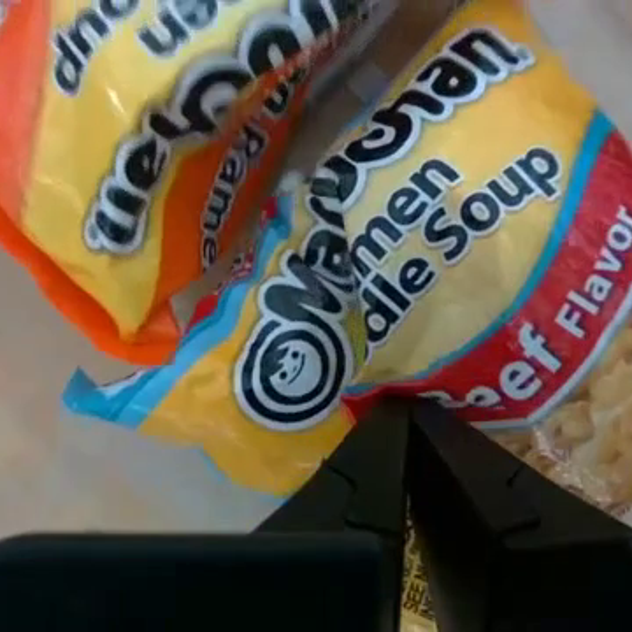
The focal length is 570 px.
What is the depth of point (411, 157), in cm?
9.8
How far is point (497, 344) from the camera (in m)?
0.098
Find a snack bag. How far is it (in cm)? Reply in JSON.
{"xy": [487, 271], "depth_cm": 9.6}
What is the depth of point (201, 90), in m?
0.091
